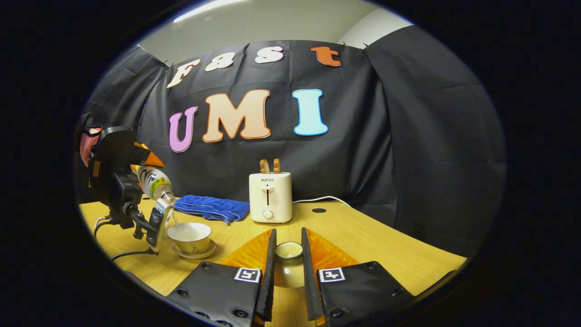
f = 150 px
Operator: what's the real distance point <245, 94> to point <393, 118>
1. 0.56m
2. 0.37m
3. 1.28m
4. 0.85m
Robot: 4
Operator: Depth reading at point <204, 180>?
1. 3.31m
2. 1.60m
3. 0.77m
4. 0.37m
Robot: 3
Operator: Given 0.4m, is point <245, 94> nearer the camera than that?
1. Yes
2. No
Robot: 2
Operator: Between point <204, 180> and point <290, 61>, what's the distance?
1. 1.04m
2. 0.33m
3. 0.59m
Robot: 1
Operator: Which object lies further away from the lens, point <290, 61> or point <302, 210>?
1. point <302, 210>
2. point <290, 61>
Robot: 2
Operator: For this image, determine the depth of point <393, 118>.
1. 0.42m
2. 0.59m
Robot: 2
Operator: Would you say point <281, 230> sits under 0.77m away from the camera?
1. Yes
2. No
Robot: 1
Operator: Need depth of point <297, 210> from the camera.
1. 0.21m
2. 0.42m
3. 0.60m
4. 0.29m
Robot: 3
